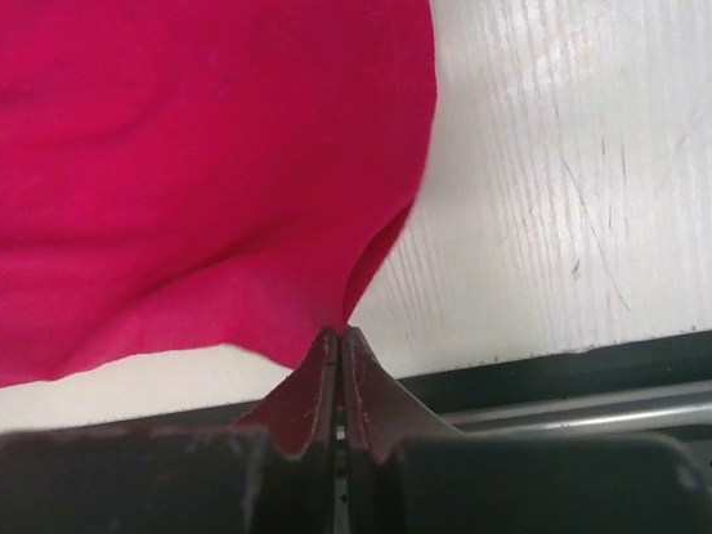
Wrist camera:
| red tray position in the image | No red tray in this image |
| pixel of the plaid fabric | No plaid fabric in this image |
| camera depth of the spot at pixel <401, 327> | 9.5 inches |
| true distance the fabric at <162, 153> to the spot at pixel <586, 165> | 6.9 inches |
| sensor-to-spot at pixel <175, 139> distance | 8.3 inches |
